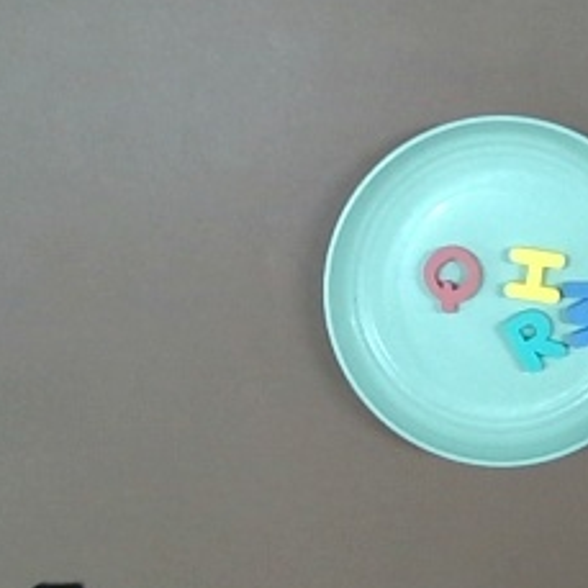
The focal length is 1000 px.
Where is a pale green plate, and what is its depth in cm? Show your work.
Pixel: (389, 373)
Edges: (500, 116), (500, 466)
Size in pixels = 466 - 116 = 350 px
True size ~ 20.0 cm
Distance from the camera = focal length * true size / size in pixels = 1000 * 20.0 / 350 = 57.1 cm
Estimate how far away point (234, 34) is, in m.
0.579
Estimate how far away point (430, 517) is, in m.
0.606
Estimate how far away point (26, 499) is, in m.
0.618
